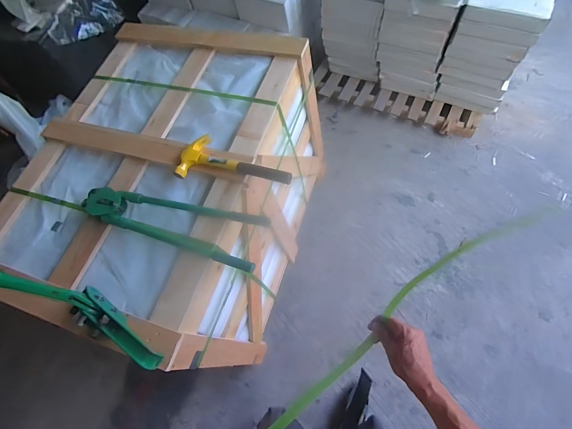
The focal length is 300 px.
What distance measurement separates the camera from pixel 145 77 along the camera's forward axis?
1.134 metres

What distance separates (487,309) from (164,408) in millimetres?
1562

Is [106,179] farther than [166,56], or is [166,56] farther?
[166,56]

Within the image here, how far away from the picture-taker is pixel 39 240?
91.6 centimetres

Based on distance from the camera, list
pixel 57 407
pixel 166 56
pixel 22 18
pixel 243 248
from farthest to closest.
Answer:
pixel 22 18, pixel 57 407, pixel 166 56, pixel 243 248

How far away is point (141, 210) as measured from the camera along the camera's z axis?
869 mm

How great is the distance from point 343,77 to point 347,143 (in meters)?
0.442

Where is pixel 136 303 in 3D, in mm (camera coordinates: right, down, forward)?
(-367, 222, 763)

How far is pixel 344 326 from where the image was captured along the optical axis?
1.380 m

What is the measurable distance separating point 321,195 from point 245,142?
33.83 inches

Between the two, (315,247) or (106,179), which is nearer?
(106,179)

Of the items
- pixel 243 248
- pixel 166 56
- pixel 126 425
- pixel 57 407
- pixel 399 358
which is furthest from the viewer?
pixel 57 407

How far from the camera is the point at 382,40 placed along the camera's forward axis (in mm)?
1617

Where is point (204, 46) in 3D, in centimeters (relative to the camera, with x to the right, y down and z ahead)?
(-28.8, -60.0, 114.1)

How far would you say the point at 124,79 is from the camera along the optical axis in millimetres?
1141

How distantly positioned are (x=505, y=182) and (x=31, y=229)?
2051 millimetres

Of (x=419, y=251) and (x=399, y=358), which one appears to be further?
(x=419, y=251)

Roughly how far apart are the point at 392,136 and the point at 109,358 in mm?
1926

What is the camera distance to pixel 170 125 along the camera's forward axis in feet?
3.304

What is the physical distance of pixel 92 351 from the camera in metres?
1.573

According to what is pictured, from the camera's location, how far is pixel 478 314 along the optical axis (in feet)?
4.302

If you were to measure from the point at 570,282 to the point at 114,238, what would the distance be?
1.891 m

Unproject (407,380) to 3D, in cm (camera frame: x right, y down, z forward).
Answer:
(19.2, 26.1, 45.4)
